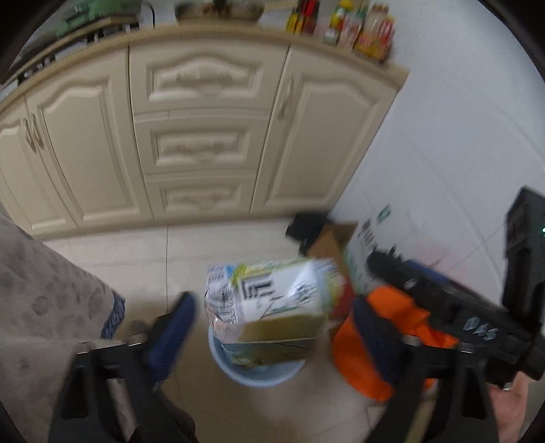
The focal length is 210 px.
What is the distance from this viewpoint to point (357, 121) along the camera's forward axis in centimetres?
46.4

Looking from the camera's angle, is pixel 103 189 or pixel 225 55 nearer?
pixel 225 55

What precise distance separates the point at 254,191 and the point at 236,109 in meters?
0.28

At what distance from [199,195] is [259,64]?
403mm

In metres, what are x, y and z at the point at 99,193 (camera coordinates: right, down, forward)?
(-0.524, -0.117, 0.497)

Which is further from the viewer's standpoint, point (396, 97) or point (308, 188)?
point (308, 188)

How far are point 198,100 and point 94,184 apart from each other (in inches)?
15.96

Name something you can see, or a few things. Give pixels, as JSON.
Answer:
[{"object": "crumpled white-and-green printed paper package", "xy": [273, 300]}, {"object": "round light-blue plastic waste bin", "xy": [255, 373]}]

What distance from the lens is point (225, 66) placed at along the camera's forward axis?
0.32 metres

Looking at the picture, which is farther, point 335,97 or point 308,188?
point 308,188

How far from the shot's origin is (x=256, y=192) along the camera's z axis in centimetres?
64.5

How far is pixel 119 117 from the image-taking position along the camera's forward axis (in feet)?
1.11

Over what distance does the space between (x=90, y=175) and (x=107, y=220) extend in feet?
0.71

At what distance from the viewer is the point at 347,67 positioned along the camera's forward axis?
33.7 centimetres

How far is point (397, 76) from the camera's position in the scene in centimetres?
34.1

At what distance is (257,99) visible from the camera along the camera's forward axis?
0.39 m

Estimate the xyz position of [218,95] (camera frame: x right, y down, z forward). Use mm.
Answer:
(-106, -276, 368)

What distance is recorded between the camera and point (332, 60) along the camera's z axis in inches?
12.74
